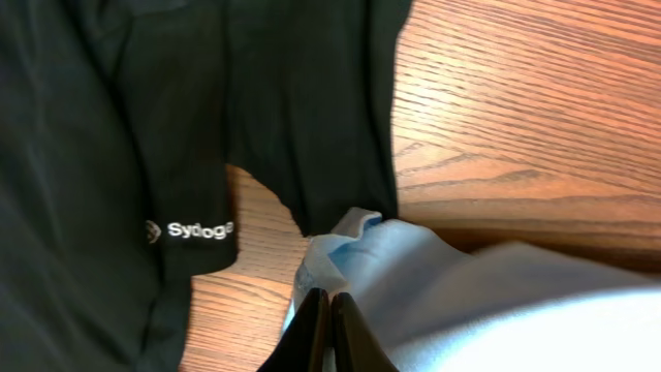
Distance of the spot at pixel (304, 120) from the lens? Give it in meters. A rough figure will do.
Looks like 0.19 meters.
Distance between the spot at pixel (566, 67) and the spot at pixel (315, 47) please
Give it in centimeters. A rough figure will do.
roughly 16 centimeters
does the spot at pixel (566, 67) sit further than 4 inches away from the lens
yep
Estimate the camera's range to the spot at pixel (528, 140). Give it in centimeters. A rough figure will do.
About 22 centimeters from the camera.
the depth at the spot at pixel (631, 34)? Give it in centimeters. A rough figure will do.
Depth: 21 centimeters.
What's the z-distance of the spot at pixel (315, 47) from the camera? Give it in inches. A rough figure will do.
It's roughly 7 inches from the lens.
